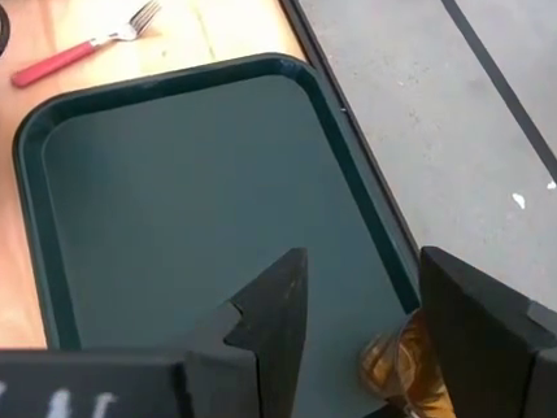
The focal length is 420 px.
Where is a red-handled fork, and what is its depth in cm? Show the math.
Position in the image: (24, 78)
Opposite edges: (17, 87), (156, 12)
Apparent span = sqrt((156 - 17)^2 + (87 - 12)^2) = 158 px
Real span ≈ 19.2 cm
Depth = focal length * real span / apparent span = 420 * 19.2 / 158 = 51.0 cm
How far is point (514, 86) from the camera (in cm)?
188.0
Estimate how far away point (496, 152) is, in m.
1.71
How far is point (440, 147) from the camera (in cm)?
166.6
